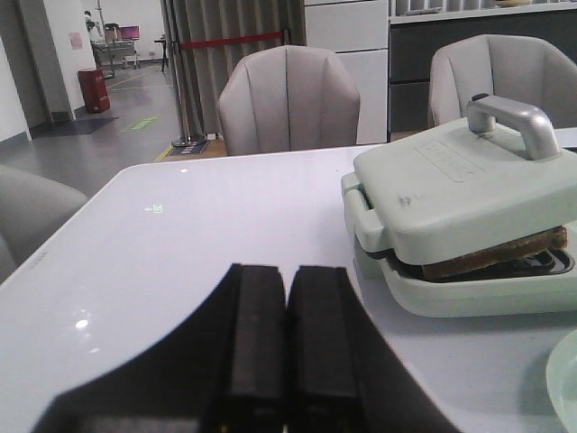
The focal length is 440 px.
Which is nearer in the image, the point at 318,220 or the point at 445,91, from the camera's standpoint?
the point at 318,220

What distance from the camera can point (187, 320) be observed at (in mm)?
87

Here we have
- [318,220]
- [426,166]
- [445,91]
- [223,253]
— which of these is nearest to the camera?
[426,166]

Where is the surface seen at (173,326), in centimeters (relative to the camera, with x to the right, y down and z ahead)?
(-11.0, 12.3, 42.1)

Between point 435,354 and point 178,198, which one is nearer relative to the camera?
point 435,354

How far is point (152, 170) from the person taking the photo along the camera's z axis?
2.920 ft

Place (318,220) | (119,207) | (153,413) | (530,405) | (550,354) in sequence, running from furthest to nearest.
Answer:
(119,207)
(318,220)
(550,354)
(530,405)
(153,413)

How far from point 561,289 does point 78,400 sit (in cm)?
37.5

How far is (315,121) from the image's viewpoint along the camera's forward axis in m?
1.585

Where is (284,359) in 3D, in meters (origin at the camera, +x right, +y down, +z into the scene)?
(-0.001, 0.030, 0.081)

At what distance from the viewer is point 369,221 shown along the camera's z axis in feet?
1.299

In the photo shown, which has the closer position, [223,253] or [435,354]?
[435,354]

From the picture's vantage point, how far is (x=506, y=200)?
336mm

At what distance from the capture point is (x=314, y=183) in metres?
0.745

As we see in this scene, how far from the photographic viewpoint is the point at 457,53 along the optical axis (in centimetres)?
131.5

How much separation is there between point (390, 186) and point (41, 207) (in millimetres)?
567

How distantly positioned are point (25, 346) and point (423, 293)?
14.18 inches

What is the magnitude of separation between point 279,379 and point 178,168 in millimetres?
847

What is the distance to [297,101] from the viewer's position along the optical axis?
159.7cm

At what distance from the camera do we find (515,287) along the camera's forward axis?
0.346 meters

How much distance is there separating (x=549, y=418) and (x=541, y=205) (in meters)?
0.146

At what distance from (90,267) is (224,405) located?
1.727 feet

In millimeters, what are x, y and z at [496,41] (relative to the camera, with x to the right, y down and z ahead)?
(624, -468, 1343)
